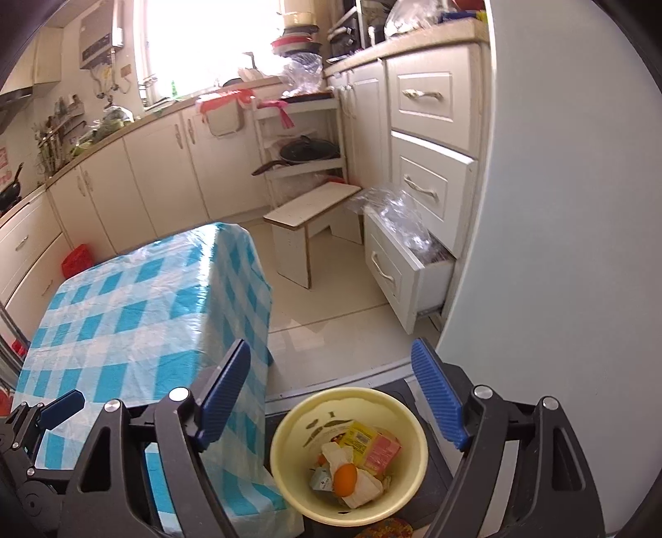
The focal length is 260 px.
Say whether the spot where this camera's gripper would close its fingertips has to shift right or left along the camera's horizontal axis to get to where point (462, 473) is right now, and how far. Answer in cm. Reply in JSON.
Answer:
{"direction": "right", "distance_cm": 3.1}

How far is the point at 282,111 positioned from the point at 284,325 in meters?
0.799

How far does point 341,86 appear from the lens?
2.709 feet

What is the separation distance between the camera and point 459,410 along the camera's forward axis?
0.066 metres

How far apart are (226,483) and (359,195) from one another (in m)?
0.682

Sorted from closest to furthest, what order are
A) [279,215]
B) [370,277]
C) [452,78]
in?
[452,78] < [279,215] < [370,277]

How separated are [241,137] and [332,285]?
2.826ft

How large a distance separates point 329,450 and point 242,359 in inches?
15.76

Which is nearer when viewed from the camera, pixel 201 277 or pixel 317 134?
pixel 201 277

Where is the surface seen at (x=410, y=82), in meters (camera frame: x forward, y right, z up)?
(0.434, 0.181, 0.445)

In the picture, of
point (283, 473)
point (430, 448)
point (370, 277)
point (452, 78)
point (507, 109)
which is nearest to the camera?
point (507, 109)

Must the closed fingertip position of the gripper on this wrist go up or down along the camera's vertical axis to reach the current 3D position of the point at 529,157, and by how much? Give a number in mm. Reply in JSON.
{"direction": "up", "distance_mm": 132}

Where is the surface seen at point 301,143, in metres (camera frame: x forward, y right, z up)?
(1.067, -0.138, 0.627)

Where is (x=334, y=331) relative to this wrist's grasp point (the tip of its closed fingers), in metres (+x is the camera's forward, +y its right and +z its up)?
(0.640, 0.009, -0.128)

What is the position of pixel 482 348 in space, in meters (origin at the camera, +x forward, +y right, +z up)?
(0.259, 0.182, -0.084)

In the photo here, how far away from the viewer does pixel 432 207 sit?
1.767 feet

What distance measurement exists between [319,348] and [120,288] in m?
0.552

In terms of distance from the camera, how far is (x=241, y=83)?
897 millimetres

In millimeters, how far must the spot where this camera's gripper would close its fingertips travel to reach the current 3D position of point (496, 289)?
195

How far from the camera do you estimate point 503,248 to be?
0.201m

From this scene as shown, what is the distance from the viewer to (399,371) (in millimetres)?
644

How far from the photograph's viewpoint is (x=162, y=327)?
10.28 inches

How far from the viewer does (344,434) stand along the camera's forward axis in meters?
0.428

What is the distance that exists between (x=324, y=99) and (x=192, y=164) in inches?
29.11

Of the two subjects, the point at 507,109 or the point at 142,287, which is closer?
the point at 507,109

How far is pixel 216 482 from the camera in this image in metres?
0.153

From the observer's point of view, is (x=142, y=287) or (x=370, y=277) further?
(x=370, y=277)
